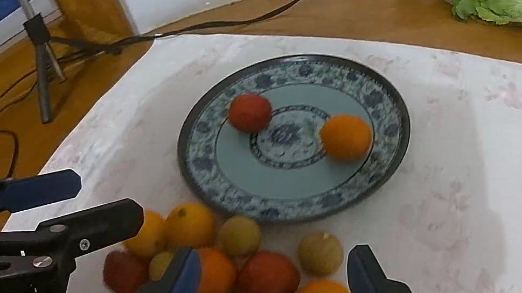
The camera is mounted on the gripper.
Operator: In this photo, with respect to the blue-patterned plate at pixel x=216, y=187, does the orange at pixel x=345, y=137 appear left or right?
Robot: Right
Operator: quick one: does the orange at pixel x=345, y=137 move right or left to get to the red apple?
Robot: Left
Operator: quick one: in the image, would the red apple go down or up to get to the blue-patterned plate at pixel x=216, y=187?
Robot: Down
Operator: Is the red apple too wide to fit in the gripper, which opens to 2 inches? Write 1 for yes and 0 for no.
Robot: 0
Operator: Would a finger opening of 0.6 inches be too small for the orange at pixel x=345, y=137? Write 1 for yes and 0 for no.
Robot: 1
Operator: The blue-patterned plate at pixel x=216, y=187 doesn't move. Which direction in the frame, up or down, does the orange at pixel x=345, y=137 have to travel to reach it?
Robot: Down
